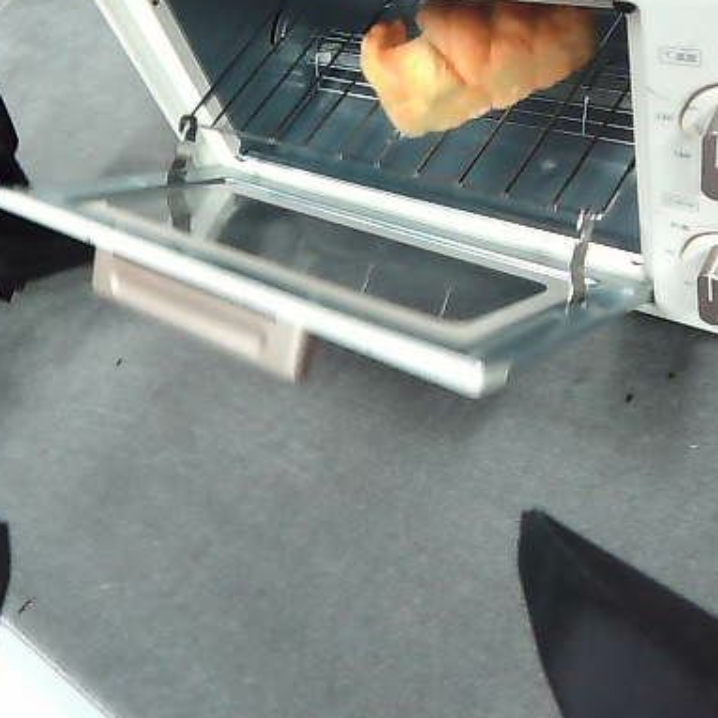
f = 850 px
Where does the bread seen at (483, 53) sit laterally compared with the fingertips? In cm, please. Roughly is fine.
right by 9 cm
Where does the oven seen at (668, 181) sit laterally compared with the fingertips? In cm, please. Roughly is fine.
right by 15 cm
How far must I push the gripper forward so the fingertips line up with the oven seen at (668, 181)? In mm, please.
218 mm
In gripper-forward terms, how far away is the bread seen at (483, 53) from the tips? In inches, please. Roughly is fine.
11 in
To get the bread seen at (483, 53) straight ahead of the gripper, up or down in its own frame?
up
